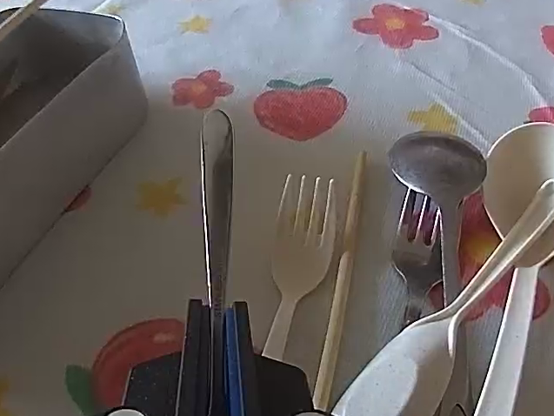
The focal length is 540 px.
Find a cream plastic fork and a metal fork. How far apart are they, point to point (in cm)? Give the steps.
Cream plastic fork: at (301, 244), depth ~ 22.3 cm
Metal fork: at (415, 244), depth ~ 21.0 cm
Gap across the image ~ 4.6 cm
Depth gap = 22.3 - 21.0 = 1.3 cm
Total distance = sqrt(gap across the image**2 + depth gap**2) = sqrt(4.6**2 + 1.3**2) = 4.8 cm
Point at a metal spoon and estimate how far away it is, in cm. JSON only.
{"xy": [216, 209], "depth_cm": 15.2}
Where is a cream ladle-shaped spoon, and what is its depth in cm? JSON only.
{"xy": [550, 191], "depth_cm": 20.3}
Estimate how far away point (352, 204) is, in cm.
22.9
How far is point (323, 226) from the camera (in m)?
0.227
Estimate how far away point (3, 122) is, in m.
0.322
